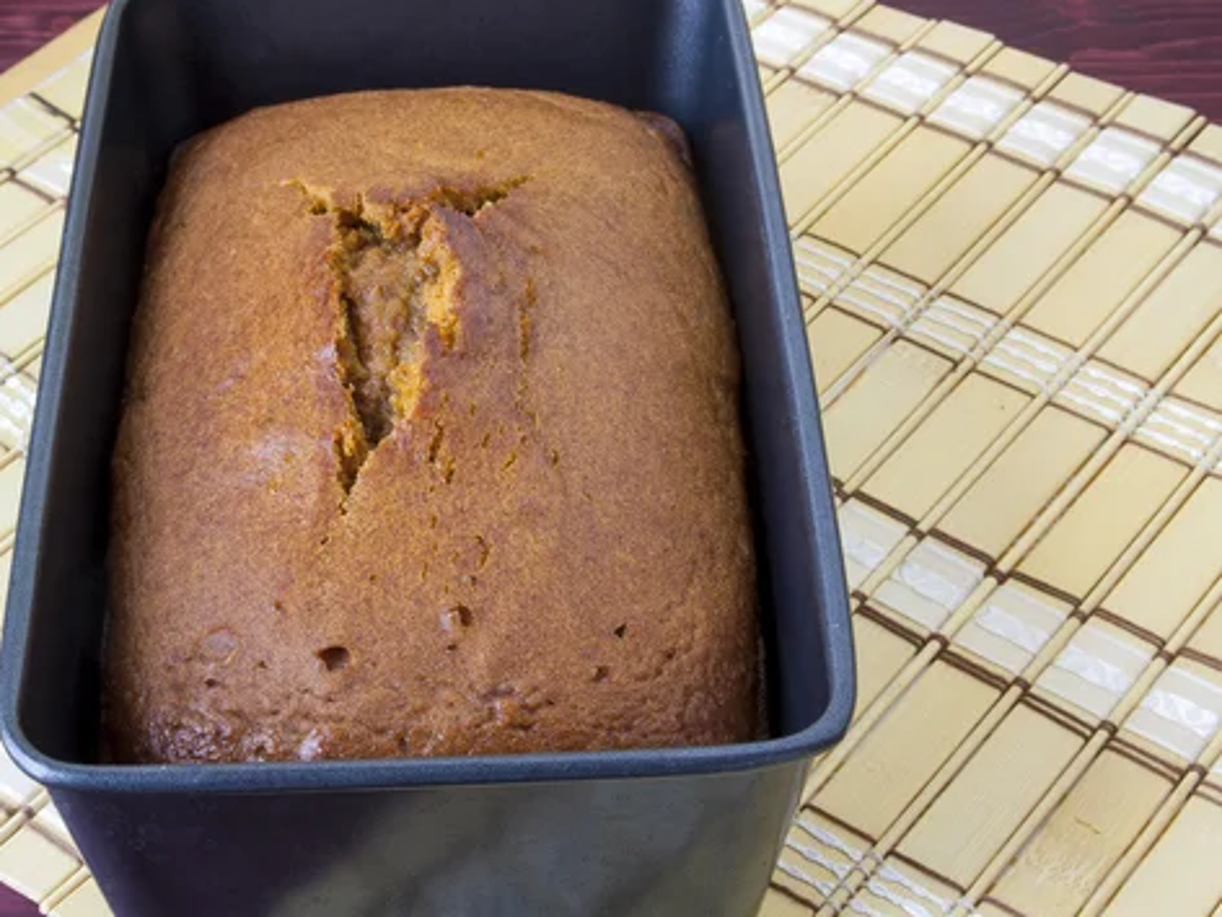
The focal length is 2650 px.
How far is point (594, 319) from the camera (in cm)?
59.3
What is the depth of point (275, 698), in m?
0.546
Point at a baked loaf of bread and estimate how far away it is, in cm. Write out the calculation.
Position in the image: (431, 441)
Endpoints: (374, 752), (493, 94)
Span in the image = sqrt((493 - 374)^2 + (752 - 94)^2) = 669 px
True span ≈ 14.5 cm
Depth = focal length * true span / span in the image = 2650 * 14.5 / 669 = 57.4 cm
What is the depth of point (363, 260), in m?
0.606
